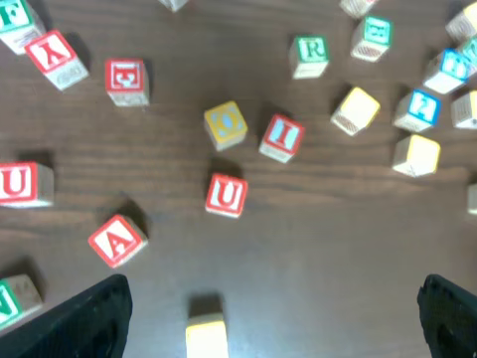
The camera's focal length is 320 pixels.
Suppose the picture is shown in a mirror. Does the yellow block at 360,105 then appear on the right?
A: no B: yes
A: no
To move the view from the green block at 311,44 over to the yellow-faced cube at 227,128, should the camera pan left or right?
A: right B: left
B: left
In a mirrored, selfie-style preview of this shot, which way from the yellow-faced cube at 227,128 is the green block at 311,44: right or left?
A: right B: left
B: left
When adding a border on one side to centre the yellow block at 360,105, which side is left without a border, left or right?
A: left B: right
A: left
